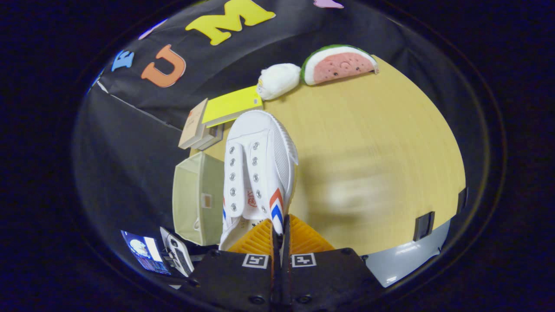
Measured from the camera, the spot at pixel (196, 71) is 42.4 cm away.
